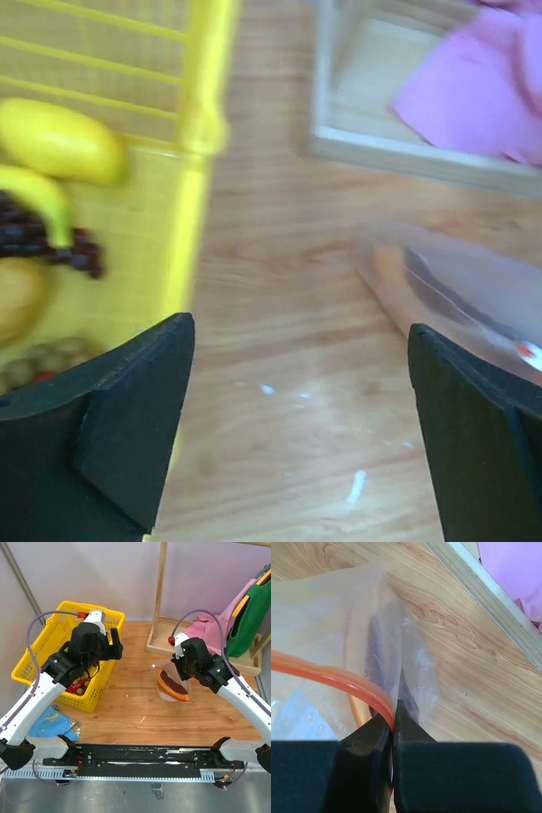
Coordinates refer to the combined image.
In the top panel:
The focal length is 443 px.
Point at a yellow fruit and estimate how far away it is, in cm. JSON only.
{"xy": [58, 141], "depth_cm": 40.2}
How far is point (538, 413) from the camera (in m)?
0.075
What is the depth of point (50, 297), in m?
0.417
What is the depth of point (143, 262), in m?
0.448
